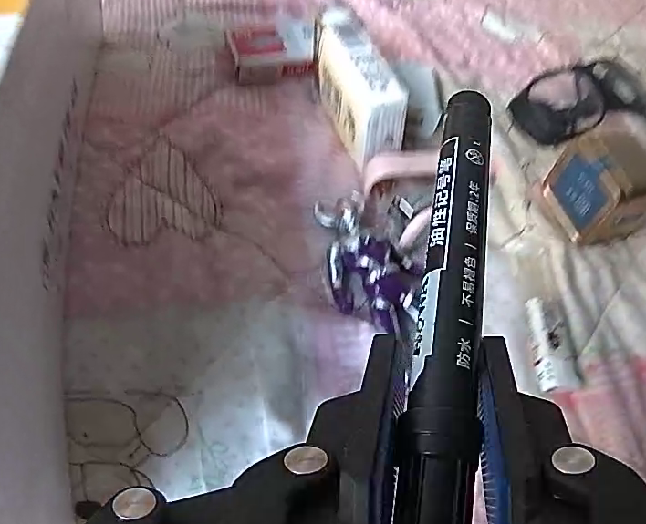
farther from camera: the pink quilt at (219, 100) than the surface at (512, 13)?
Nope.
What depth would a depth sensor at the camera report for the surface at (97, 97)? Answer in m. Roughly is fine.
0.30 meters.
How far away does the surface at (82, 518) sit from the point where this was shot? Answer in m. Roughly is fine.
0.19 meters.
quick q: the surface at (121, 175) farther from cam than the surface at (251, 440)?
Yep.
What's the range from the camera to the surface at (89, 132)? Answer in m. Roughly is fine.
0.28 meters.
